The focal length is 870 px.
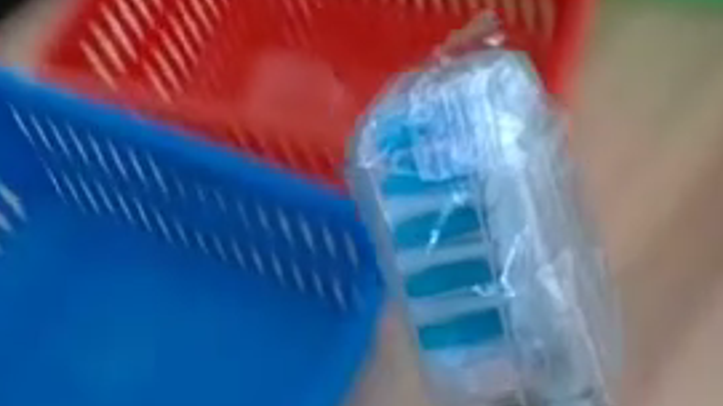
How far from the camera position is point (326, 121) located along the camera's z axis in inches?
12.28

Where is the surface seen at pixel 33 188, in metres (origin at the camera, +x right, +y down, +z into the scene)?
(-0.104, -0.003, 0.300)

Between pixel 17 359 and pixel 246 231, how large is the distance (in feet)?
0.278

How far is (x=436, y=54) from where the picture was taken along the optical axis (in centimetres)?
31.9

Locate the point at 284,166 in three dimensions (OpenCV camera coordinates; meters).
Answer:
(-0.022, -0.010, 0.267)

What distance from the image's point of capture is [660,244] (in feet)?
0.895

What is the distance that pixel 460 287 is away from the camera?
0.303ft

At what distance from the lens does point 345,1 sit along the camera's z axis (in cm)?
33.9

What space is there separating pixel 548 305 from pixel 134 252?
0.221 m

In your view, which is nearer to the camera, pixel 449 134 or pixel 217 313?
pixel 449 134

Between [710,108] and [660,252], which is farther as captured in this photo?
[710,108]

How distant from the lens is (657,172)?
0.287 m

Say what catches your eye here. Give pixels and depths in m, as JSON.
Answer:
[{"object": "toothbrush", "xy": [470, 241], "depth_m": 0.091}]

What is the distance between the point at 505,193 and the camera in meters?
0.090

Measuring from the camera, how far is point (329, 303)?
0.271m

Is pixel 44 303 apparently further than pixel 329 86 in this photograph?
No

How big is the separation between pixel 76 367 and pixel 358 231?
0.106 metres

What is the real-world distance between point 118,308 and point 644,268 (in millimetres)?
168
